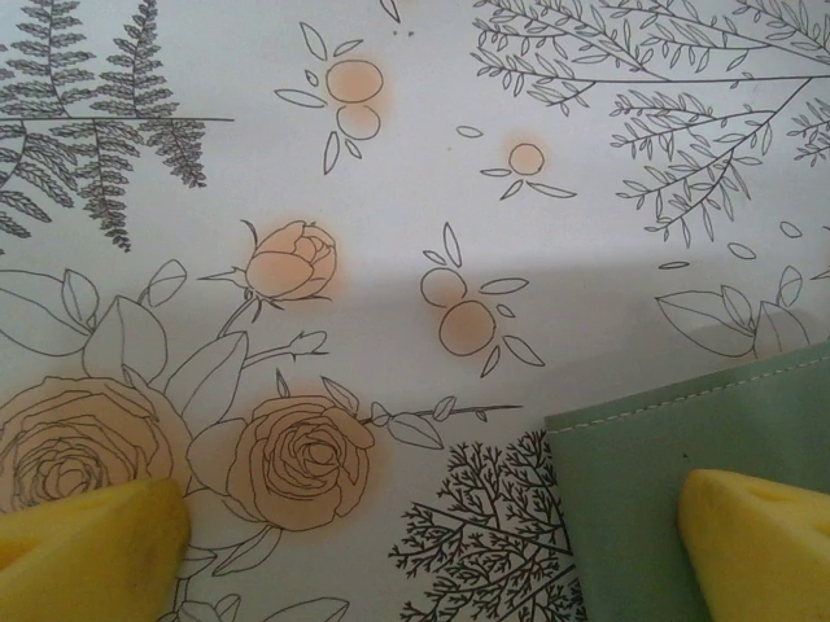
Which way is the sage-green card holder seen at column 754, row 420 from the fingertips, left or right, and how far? Approximately 6.4 cm right.
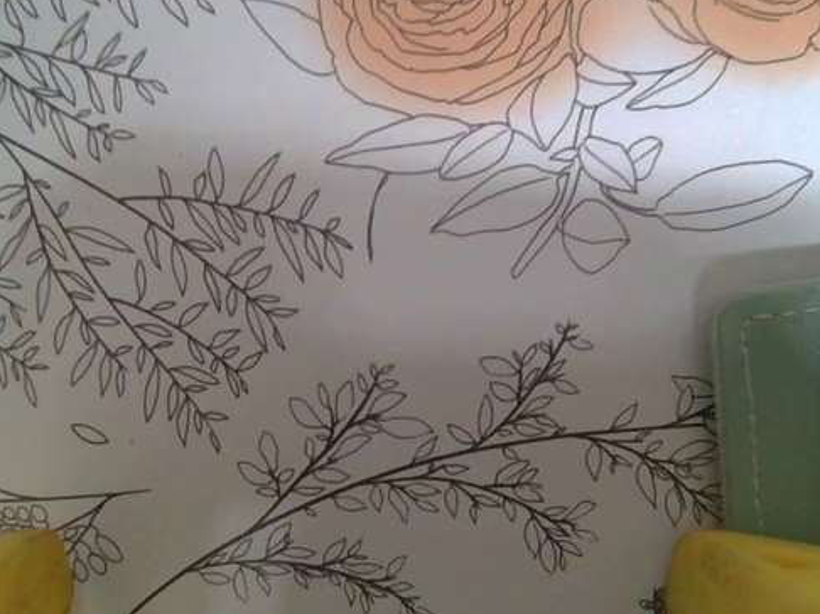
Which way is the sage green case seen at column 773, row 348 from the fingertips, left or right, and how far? Approximately 4.9 cm right.
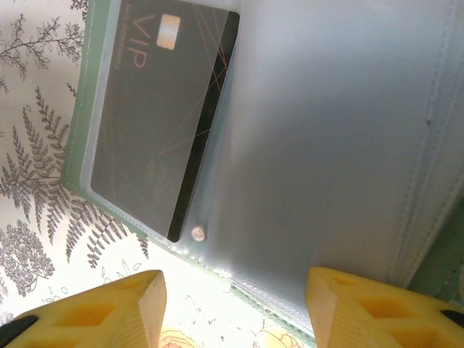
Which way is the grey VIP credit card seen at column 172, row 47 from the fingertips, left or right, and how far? Approximately 2.3 cm left.
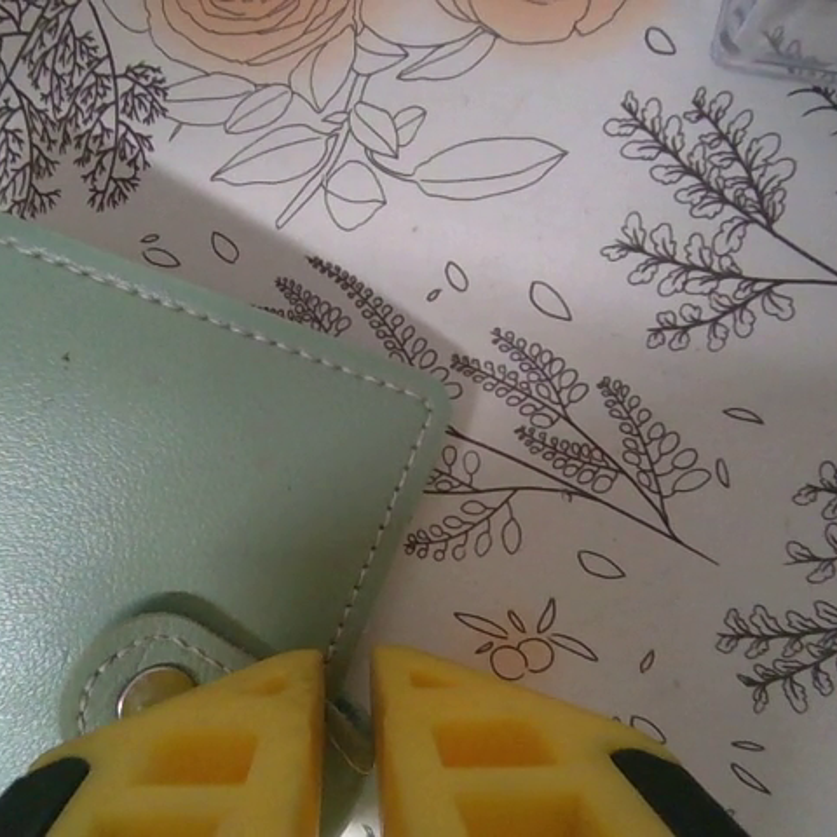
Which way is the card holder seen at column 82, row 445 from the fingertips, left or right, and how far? Approximately 3.4 cm left.
